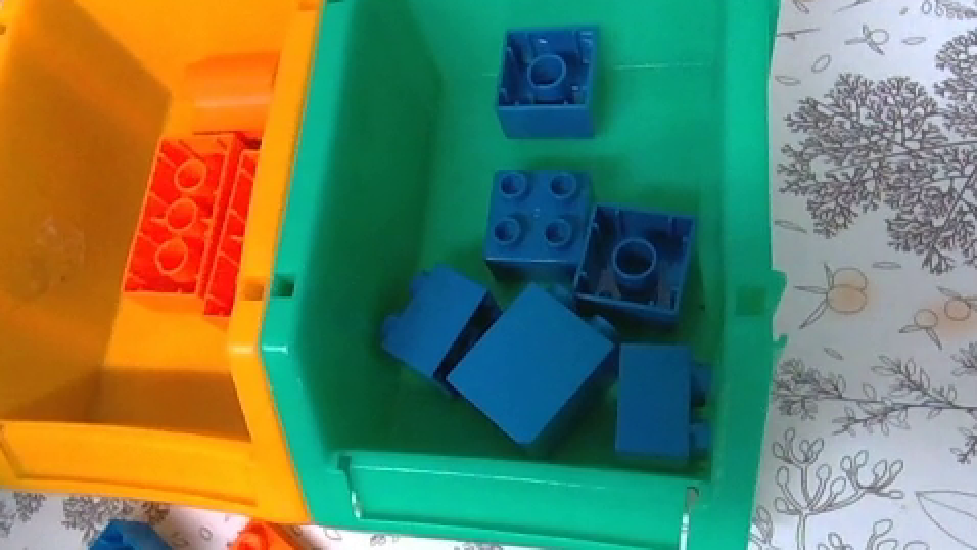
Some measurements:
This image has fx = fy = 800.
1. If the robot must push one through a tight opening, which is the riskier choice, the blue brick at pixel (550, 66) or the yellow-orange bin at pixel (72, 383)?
the yellow-orange bin
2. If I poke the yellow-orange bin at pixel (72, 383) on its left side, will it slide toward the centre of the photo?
yes
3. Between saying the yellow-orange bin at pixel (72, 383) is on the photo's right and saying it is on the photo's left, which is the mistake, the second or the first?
the first
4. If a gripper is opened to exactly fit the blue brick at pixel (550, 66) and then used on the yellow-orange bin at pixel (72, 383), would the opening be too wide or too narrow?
too narrow
